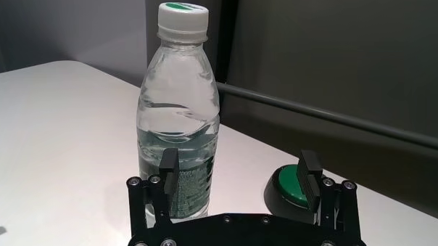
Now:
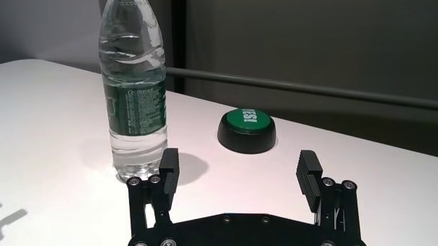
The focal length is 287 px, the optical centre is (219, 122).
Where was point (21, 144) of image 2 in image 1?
[44, 178]
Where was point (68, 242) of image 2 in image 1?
out of view
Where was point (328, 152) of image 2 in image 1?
[399, 237]
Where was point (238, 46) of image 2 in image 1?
[288, 63]
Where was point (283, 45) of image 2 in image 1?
[340, 67]
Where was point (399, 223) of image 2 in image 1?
out of view
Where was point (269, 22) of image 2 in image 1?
[327, 41]
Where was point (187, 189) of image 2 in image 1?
out of view
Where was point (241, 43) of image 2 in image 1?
[291, 60]
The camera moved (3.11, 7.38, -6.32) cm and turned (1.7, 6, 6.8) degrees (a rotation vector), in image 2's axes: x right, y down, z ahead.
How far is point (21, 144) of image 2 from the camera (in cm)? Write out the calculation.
Match in image 1: (44, 178)
Lens distortion: small
With the camera's turn undone = (44, 178) rotated by (-1.7, -6, -6.8) degrees = (8, 215)
Parallax in y = 215 - 144 = 71 px
Pixels from centre = 215 - 122 = 93 px
Depth = (focal length * move down - pixels from centre * move ahead) / parallax = (287 * 7.38 - 93 * (-6.32)) / 71 = (2118.06 - (-587.76)) / 71 = 2705.82 / 71 = 38.1 cm
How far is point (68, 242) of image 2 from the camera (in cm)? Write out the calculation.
Match in image 1: out of view, so can't triangulate
Depth ~ 24.8 cm
